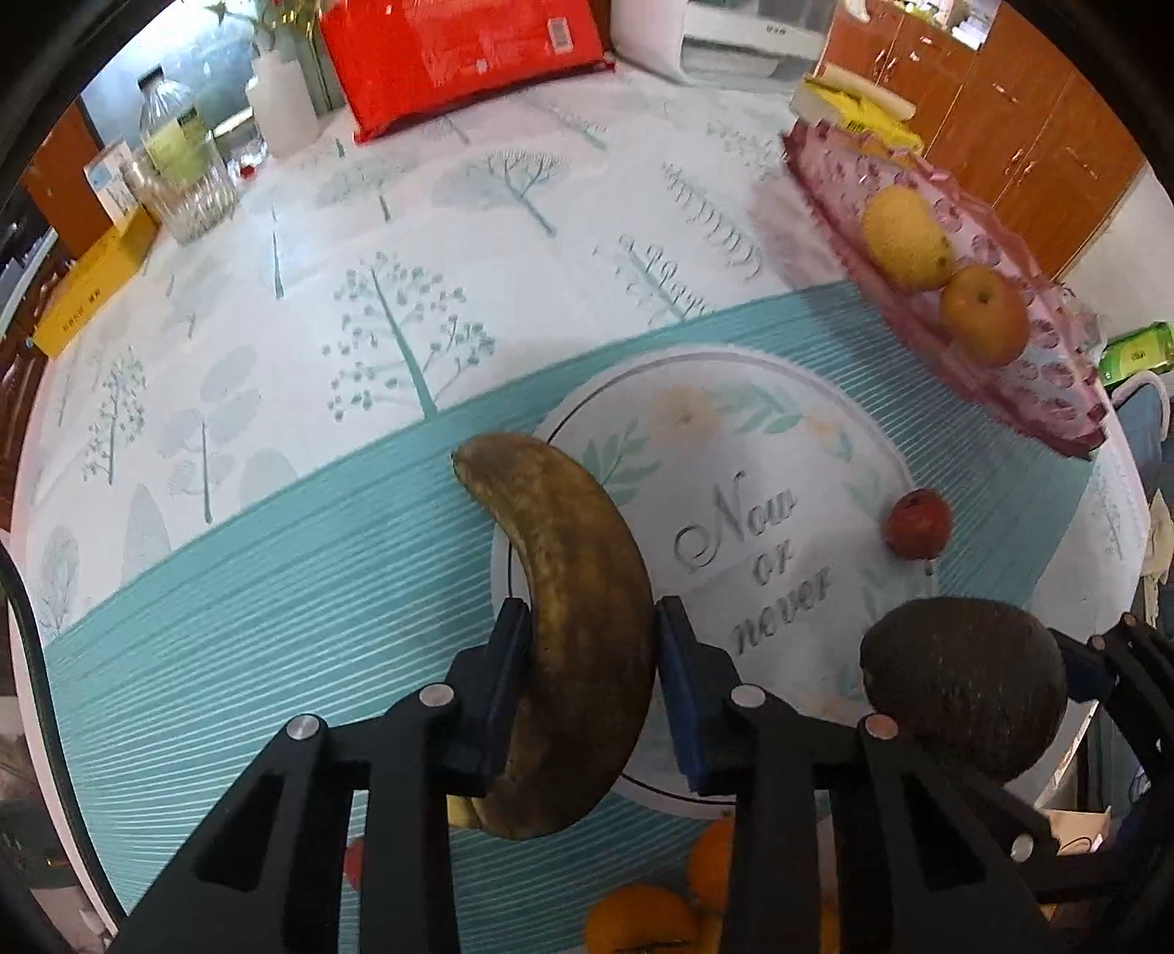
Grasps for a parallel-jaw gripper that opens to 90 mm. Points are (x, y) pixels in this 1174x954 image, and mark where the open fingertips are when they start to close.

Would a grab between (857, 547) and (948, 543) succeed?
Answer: Yes

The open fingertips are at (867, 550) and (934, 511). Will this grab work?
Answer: Yes

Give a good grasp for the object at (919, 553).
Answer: [[884, 478], [923, 588]]

